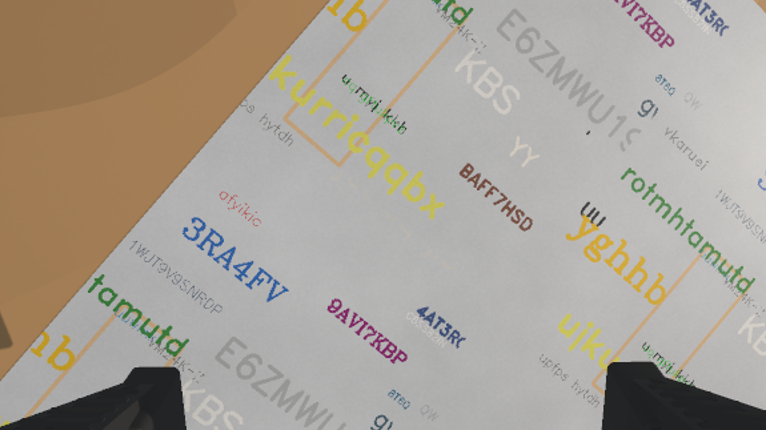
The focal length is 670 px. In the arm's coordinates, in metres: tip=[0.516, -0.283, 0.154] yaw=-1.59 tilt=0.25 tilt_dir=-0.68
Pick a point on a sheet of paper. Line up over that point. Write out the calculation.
Sheet of paper: at (484, 221)
Spot straight below the gripper: (346, 292)
Offset right in the image: about 0.043 m
Offset up in the image: about 0.021 m
Image right, in the arm's axes = (cos(yaw), sin(yaw)) = (cos(-1.59), sin(-1.59)) = (-0.019, -1.000)
Image up, in the arm's axes = (-sin(yaw), cos(yaw)) = (1.000, -0.019)
Move = offset right * image right + offset up * image up = 0.043 * (-0.019, -1.000) + 0.021 * (1.000, -0.019) = (0.020, -0.043) m
New position = tip + move = (0.516, -0.283) + (0.020, -0.043) = (0.536, -0.326) m
Distance to move = sqrt(0.020^2 + (-0.043)^2) = 0.047 m
Lined up before the move (within 0.02 m)? 0.047 >= 0.02, so no
